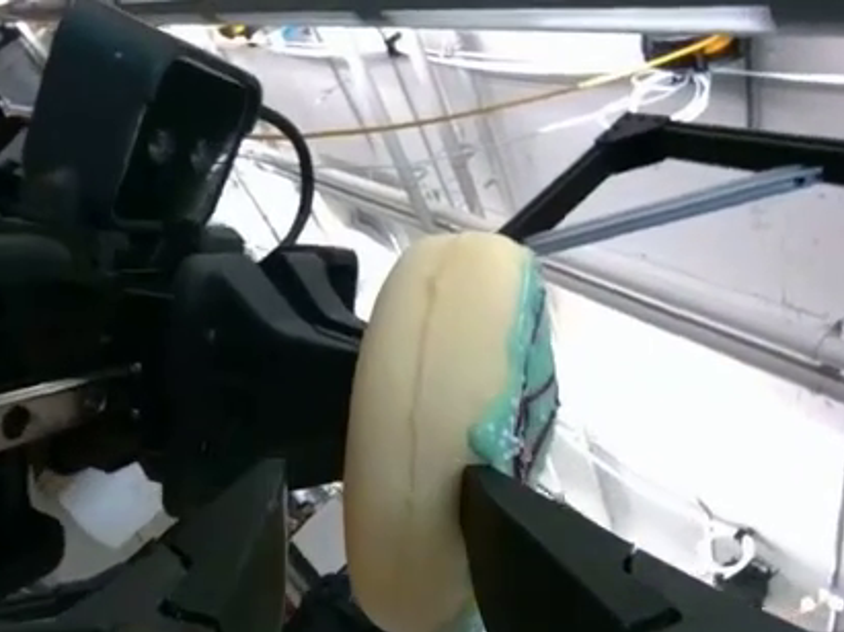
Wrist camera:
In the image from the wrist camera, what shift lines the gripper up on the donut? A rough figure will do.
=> Right 7 mm / up 7 mm
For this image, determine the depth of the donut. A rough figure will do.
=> 108 mm
